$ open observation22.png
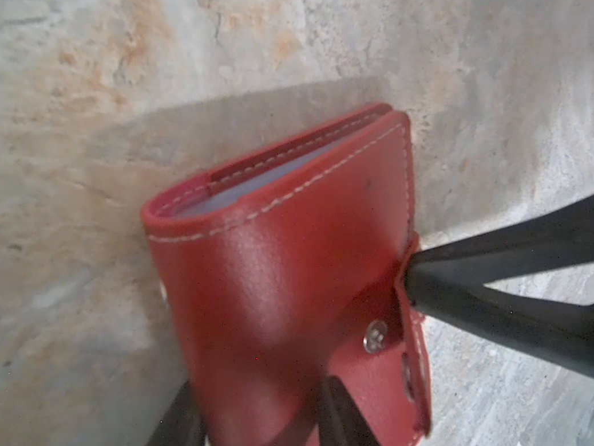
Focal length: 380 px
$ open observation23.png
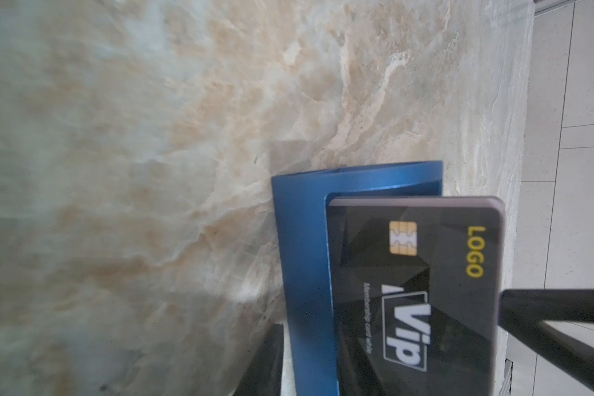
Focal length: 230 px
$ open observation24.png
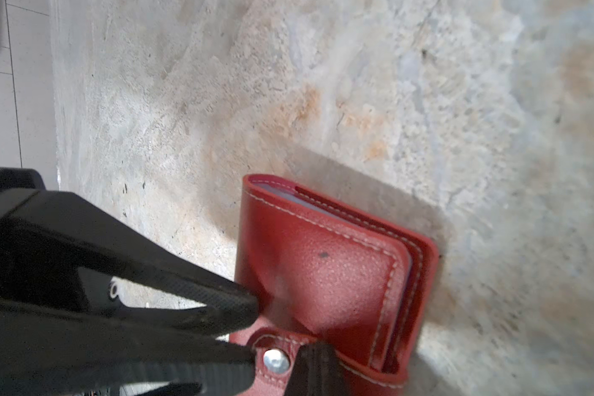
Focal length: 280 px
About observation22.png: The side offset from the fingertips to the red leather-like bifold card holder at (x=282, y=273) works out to 0.5 centimetres right.
